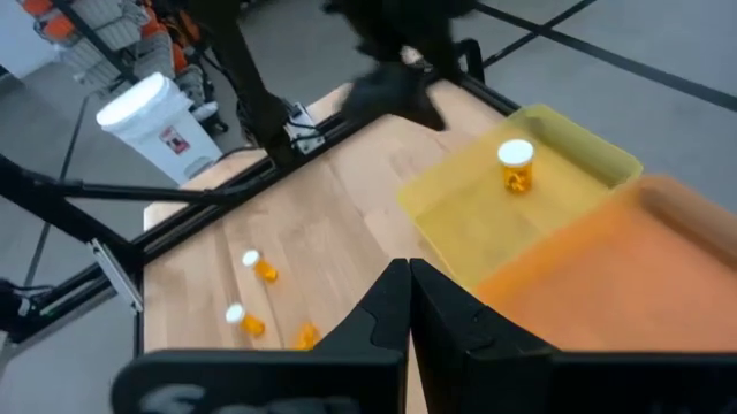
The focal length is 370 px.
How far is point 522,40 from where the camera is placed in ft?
7.066

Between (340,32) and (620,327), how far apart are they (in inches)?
124.14

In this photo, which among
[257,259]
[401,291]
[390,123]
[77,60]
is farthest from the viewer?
[77,60]

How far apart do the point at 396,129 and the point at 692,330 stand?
1.712ft

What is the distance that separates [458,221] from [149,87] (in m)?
2.180

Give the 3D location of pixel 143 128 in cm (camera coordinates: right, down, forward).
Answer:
(-126.4, -45.2, 205.6)

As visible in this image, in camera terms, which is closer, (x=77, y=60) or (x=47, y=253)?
(x=77, y=60)

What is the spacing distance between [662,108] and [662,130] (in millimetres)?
126

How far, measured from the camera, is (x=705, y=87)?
1.499 meters

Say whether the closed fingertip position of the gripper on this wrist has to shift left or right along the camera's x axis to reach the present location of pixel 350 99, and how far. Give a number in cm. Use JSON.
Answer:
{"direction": "left", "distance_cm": 2.5}

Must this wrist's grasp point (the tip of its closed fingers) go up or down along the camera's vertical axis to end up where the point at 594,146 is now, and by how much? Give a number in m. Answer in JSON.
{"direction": "up", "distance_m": 0.099}

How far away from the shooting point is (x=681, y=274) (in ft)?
1.302

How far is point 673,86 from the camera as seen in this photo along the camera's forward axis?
1561 mm

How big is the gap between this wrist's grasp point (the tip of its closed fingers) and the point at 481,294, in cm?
34.2

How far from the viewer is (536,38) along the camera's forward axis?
211.1cm

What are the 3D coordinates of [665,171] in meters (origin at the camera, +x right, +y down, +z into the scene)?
(1.082, -0.137, 1.348)

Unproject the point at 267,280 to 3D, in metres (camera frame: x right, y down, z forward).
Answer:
(-0.164, 0.114, 0.595)

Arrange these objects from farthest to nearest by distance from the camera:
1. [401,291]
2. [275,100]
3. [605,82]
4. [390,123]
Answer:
[605,82], [390,123], [275,100], [401,291]

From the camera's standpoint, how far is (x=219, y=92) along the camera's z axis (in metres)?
3.183

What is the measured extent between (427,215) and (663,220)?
0.952 ft

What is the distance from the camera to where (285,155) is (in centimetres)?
72.7

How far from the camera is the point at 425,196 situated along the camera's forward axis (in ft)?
1.819

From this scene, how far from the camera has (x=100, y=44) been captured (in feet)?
7.037

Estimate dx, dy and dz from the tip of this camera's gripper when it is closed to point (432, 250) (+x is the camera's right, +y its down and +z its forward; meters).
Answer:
(0.078, 0.040, 0.418)

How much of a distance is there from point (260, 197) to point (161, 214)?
0.791 ft

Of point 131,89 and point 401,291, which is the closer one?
point 401,291

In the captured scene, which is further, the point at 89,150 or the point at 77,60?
the point at 89,150
